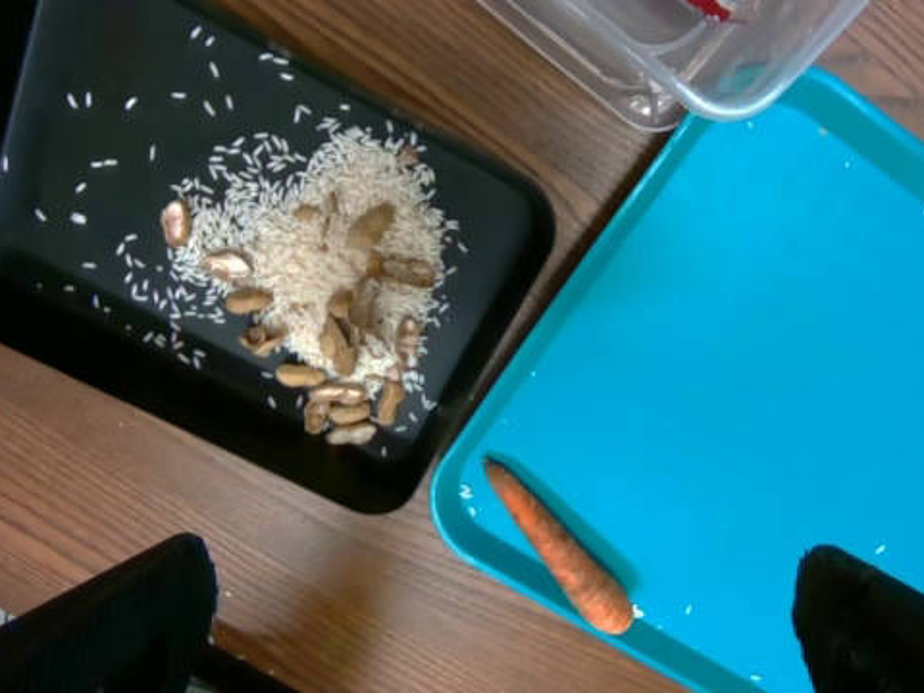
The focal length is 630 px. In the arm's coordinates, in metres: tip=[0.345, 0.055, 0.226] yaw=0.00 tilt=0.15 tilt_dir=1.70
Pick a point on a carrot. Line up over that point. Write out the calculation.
Carrot: at (595, 595)
Where the gripper would land: (514, 279)
Offset right in the image ≈ 0.048 m
Offset up in the image ≈ -0.172 m
Image right, in the arm's axes = (cos(yaw), sin(yaw)) = (cos(0.00), sin(0.00)) = (1.000, 0.000)
Image up, in the arm's axes = (-sin(yaw), cos(yaw)) = (0.000, 1.000)
Move = offset right × image right + offset up × image up = 0.048 × (1.000, 0.000) + (-0.172) × (0.000, 1.000) = (0.048, -0.172) m
Goal = tip + move = (0.345, 0.055) + (0.048, -0.172) = (0.393, -0.117) m
Distance to move = √(0.048² + (-0.172)²) = 0.179 m
Lined up already (within 0.02 m)? 0.179 ≥ 0.02, so no
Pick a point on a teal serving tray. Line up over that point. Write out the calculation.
Teal serving tray: at (815, 372)
Where the gripper would land: (514, 279)
Offset right in the image ≈ 0.157 m
Offset up in the image ≈ -0.046 m
Image right, in the arm's axes = (cos(yaw), sin(yaw)) = (cos(0.00), sin(0.00)) = (1.000, 0.000)
Image up, in the arm's axes = (-sin(yaw), cos(yaw)) = (0.000, 1.000)
Move = offset right × image right + offset up × image up = 0.157 × (1.000, 0.000) + (-0.046) × (0.000, 1.000) = (0.157, -0.046) m
Goal = tip + move = (0.345, 0.055) + (0.157, -0.046) = (0.502, 0.009) m
Distance to move = √(0.157² + (-0.046)²) = 0.164 m
Lined up already (within 0.02 m)? 0.164 ≥ 0.02, so no
